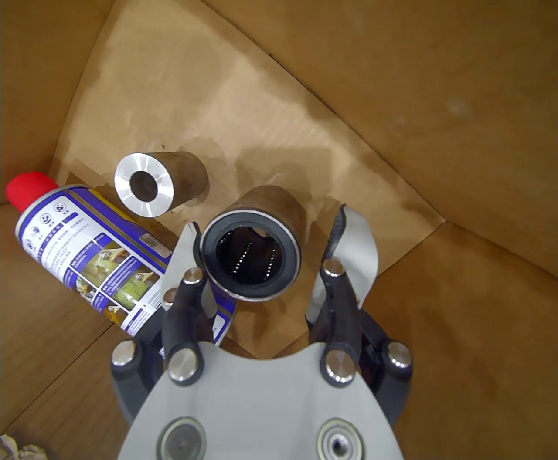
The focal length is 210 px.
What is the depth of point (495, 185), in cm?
6.4
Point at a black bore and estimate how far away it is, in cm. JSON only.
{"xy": [251, 256], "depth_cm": 12.3}
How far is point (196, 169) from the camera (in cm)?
14.9
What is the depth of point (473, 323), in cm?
9.2
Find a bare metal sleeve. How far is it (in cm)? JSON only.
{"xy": [158, 183], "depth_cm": 11.8}
